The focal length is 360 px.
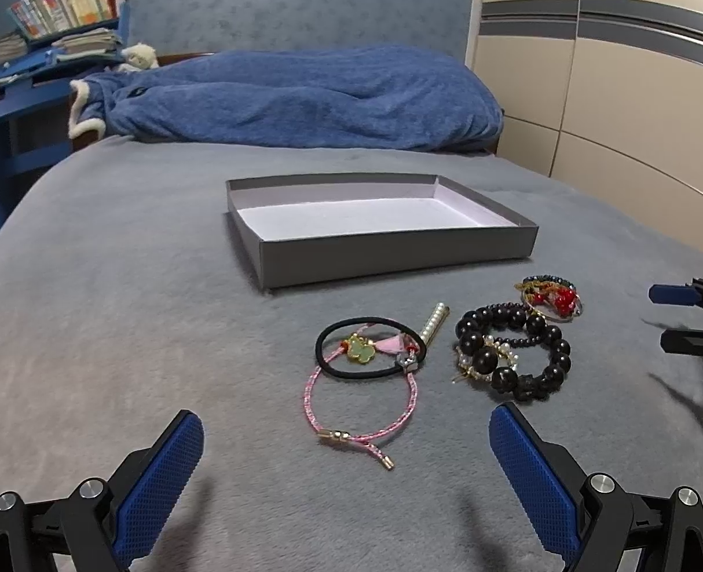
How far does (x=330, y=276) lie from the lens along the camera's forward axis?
0.26 meters

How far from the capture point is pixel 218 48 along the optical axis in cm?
138.5

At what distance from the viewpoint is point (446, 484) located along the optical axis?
0.414 feet

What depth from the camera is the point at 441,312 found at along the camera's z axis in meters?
0.24

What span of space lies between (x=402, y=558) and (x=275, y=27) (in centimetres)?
197.5

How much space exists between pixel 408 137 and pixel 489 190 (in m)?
0.47

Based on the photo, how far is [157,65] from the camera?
3.996 ft

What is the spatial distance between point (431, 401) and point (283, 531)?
9.6cm

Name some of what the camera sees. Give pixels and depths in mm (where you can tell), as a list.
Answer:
- pearl clip [432,327]: 220 mm
- grey bedspread [116,346]: 174 mm
- pink cord bracelet [359,410]
- black hair tie [368,349]
- grey box [394,261]: 277 mm

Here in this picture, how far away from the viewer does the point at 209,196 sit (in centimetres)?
42.8

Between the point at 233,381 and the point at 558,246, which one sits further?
the point at 558,246

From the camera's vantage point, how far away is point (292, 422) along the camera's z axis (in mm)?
150

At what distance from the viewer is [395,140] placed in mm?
1038

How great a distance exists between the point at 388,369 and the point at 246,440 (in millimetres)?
82

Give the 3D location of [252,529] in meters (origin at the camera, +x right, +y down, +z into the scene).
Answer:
(-0.036, 0.086, 0.102)

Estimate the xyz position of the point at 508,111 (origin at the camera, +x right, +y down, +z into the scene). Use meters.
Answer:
(0.868, -0.982, 1.679)

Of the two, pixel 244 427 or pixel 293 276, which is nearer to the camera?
pixel 244 427

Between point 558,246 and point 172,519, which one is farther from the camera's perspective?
point 558,246
